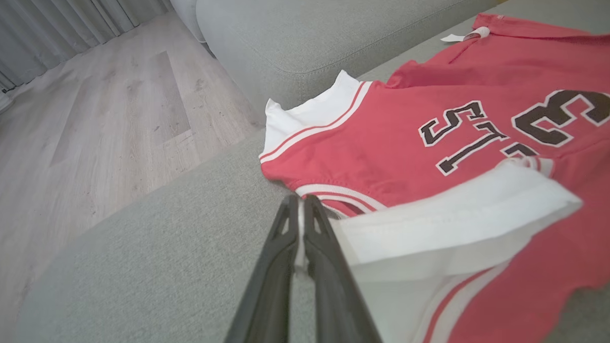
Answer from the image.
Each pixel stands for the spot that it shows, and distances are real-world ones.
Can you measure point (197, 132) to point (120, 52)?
around 1844 millimetres

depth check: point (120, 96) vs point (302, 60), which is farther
point (120, 96)

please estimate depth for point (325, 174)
around 210 millimetres

